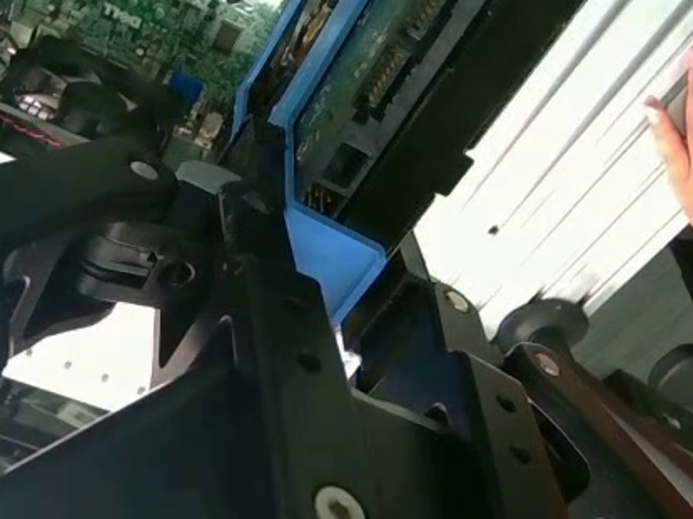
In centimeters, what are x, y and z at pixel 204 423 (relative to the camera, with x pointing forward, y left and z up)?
(7.8, 1.7, -1.9)

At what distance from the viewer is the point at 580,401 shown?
0.395ft

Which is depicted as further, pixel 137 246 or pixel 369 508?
pixel 137 246

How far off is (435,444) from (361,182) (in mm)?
55

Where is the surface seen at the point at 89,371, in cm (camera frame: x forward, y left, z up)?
(66.8, 26.6, -11.6)

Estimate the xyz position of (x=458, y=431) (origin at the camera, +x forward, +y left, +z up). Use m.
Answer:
(0.098, -0.016, -0.025)

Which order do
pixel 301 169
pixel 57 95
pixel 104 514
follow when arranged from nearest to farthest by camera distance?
pixel 104 514
pixel 301 169
pixel 57 95

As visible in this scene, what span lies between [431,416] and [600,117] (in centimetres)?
46.2

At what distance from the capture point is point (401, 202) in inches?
5.23

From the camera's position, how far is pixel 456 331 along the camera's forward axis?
0.122m

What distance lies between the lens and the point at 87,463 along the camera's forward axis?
66mm

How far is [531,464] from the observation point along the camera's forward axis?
91 mm

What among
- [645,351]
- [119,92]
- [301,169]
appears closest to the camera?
[301,169]

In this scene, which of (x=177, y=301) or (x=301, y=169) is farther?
(x=301, y=169)

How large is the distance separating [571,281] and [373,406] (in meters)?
0.559

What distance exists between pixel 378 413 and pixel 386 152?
0.053 metres

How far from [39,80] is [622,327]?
1.658 m

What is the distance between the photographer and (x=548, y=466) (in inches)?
3.66

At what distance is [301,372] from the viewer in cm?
8.2

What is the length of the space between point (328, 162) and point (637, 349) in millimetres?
1845

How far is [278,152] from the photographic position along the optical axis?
14.0cm

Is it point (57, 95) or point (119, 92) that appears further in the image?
point (119, 92)

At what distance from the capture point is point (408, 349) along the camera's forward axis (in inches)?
4.96
